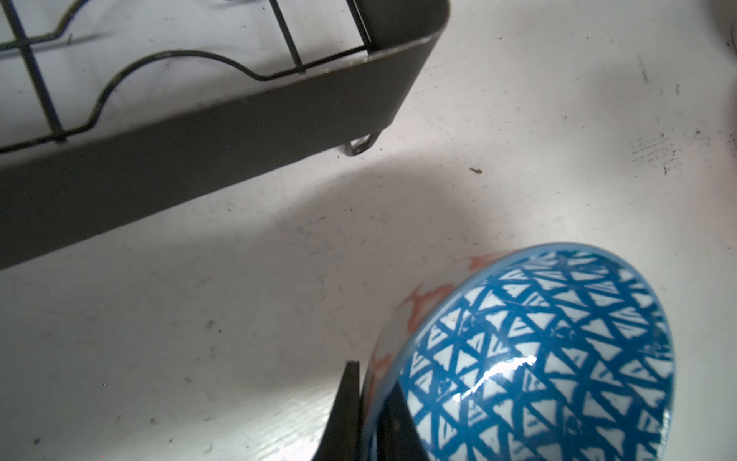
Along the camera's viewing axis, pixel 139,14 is 11.7 cm out.
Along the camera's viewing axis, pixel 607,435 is 10.4 cm out.
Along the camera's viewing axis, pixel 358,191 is 13.5 cm out.
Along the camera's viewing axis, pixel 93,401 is 10.5 cm out.
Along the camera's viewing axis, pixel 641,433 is 9.7 cm out.
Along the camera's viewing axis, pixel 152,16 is 11.8 cm out.
